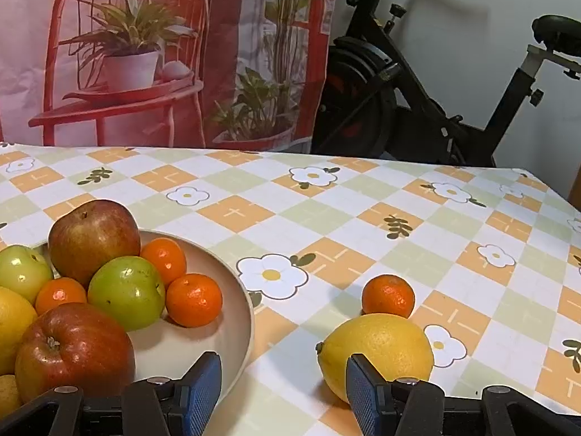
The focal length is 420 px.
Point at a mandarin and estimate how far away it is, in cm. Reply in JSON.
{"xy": [388, 296], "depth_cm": 27.6}
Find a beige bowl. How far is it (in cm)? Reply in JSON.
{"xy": [242, 298], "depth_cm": 26.5}
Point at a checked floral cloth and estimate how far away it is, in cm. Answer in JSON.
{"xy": [485, 230], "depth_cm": 42.9}
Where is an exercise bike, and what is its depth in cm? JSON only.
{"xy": [399, 67], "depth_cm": 123.7}
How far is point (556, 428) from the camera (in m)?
0.068
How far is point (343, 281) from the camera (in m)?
0.332
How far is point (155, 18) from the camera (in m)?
0.789
